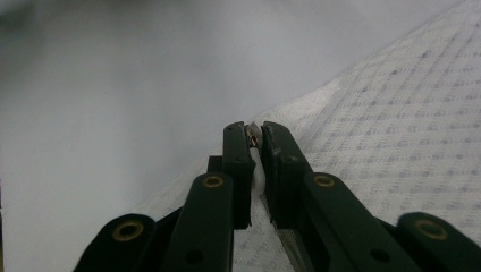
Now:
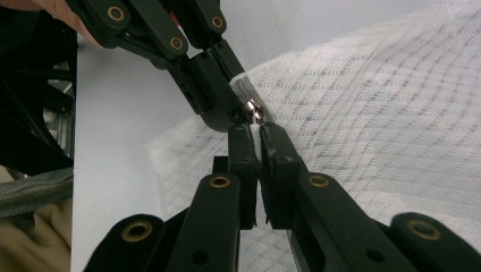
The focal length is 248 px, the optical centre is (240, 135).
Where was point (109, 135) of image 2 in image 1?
[49, 157]
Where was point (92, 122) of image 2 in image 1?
[24, 141]
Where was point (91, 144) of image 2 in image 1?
[25, 170]
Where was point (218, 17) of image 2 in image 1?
moved
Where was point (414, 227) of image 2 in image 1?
on the gripper
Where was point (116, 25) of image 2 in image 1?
moved
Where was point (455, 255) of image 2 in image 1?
on the gripper
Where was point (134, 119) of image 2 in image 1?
[81, 134]
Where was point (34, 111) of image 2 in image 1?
out of view
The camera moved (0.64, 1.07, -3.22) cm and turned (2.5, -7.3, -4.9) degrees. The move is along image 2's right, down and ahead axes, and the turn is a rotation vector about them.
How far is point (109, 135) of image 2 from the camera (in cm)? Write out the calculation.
Match in image 1: (49, 157)
Lens distortion: small
Without the rotation = (49, 157) rotated by (-2.5, 7.3, 4.9) degrees = (93, 152)
Parallax in y = 152 - 135 = 17 px
Pixels from centre = 152 - 135 = 17 px
Depth = (focal length * move down - pixels from centre * move ahead) / parallax = (248 * 1.07 - 17 * (-3.22)) / 17 = (265.36 - (-54.74)) / 17 = 320.1 / 17 = 18.8 cm
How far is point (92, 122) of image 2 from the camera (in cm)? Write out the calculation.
Match in image 1: (24, 141)
Lens distortion: small
Without the rotation = (24, 141) rotated by (-2.5, 7.3, 4.9) degrees = (74, 135)
Parallax in x = 74 - 92 = -18 px
Pixels from centre = 74 - 240 = -166 px
Depth = (focal length * move right - pixels from centre * move ahead) / parallax = (248 * 0.64 - (-166) * (-3.22)) / (-18) = (158.72 - 534.52) / (-18) = -375.8 / (-18) = 20.9 cm
